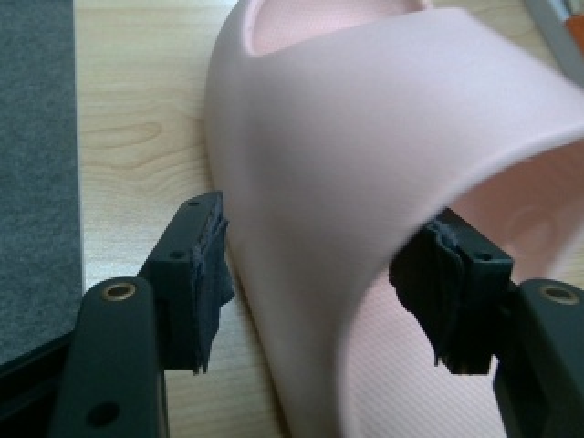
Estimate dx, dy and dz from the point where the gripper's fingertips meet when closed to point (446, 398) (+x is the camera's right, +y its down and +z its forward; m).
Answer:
(0.044, 0.049, 0.012)

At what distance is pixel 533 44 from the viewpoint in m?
0.24

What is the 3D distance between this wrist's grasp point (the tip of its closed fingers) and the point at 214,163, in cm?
5.1

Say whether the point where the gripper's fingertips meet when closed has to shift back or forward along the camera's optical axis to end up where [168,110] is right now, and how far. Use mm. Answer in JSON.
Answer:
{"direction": "forward", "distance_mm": 42}

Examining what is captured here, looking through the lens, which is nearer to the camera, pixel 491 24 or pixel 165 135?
pixel 165 135

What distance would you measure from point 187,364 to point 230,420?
5.7cm

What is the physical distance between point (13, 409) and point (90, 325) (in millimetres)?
17

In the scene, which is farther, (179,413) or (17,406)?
(179,413)

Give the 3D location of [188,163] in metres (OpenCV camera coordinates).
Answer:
(-0.040, -0.021, 0.149)

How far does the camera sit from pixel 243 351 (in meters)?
0.13

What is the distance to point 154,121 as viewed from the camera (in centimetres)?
15.2

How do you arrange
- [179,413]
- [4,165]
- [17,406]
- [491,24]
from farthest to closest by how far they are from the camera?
[4,165] > [491,24] > [179,413] > [17,406]

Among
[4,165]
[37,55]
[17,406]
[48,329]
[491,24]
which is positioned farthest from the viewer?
[37,55]

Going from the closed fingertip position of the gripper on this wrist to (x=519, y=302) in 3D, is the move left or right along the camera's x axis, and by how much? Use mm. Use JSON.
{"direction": "right", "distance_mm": 35}

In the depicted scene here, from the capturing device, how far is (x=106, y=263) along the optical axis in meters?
0.13

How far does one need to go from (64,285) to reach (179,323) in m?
0.78

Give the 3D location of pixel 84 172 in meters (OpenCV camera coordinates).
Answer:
(-0.074, -0.017, 0.136)

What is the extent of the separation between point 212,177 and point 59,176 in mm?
796

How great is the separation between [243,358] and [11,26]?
3.684 feet

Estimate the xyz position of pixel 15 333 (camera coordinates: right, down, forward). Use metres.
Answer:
(-0.494, 0.204, 0.671)

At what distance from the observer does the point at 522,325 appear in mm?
67

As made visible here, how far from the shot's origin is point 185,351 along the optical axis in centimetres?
7.4

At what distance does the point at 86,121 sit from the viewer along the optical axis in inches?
5.65

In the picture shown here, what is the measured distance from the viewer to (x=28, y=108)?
32.68 inches

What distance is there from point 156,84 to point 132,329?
126 mm

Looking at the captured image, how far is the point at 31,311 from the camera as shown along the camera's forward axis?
69.1 centimetres

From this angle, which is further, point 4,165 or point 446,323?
point 4,165
